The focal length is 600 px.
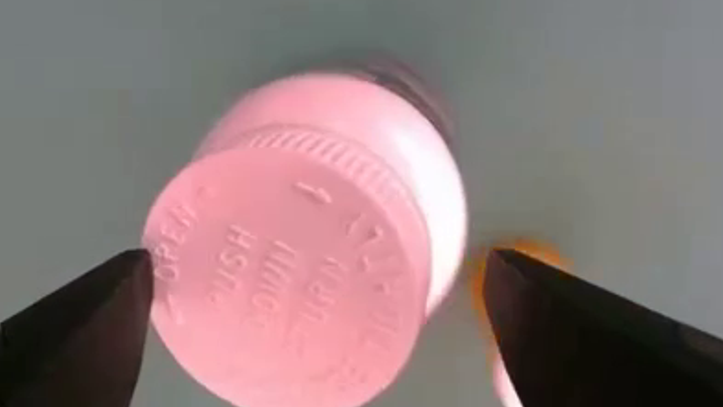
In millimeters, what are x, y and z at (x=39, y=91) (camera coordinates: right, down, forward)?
(-122, -42, 211)

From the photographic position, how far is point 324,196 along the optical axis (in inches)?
3.71

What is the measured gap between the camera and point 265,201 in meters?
0.096

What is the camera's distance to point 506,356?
0.107 m

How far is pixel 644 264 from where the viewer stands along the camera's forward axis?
0.241 metres

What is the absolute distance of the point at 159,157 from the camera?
221mm

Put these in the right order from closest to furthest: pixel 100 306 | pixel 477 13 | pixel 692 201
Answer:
pixel 100 306 → pixel 477 13 → pixel 692 201

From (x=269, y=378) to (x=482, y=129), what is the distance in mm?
145

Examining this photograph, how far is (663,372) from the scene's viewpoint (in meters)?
0.074

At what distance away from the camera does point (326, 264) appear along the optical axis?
0.318ft

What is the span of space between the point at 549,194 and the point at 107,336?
18.4cm

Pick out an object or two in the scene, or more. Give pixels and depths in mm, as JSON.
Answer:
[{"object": "white medicine bottle", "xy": [308, 286], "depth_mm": 98}]

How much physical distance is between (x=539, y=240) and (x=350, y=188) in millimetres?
158

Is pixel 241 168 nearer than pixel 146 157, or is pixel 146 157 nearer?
pixel 241 168

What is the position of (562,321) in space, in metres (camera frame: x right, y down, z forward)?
(0.028, 0.017, 0.091)

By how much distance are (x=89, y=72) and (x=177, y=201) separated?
141 mm

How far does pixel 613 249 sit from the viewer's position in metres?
0.239

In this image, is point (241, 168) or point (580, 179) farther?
point (580, 179)
